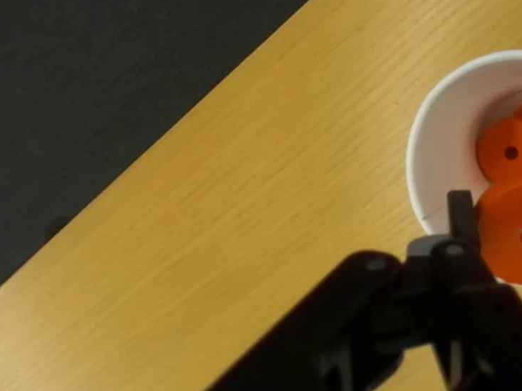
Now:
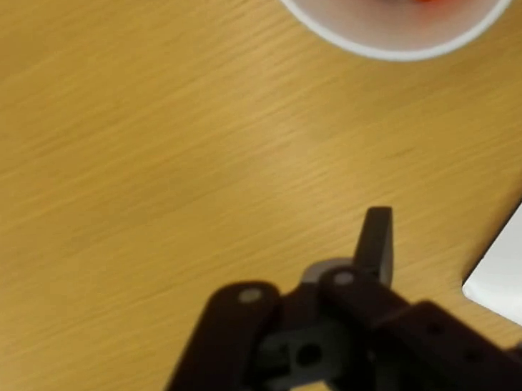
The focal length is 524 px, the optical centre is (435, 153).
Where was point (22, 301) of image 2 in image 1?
out of view
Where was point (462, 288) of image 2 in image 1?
out of view
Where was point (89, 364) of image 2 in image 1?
out of view
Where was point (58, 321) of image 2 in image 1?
out of view
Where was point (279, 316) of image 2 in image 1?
on the gripper
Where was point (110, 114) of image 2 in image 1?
hidden
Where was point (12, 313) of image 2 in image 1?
out of view
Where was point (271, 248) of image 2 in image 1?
out of view
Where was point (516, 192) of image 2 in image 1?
out of view
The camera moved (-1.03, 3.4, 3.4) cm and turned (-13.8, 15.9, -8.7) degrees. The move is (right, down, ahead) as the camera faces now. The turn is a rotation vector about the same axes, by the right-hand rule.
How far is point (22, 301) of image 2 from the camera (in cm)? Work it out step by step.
In image 1: out of view, so can't triangulate
Estimated depth ≈ 34.1 cm
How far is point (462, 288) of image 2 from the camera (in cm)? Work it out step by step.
In image 1: out of view, so can't triangulate
Estimated depth ≈ 32.3 cm
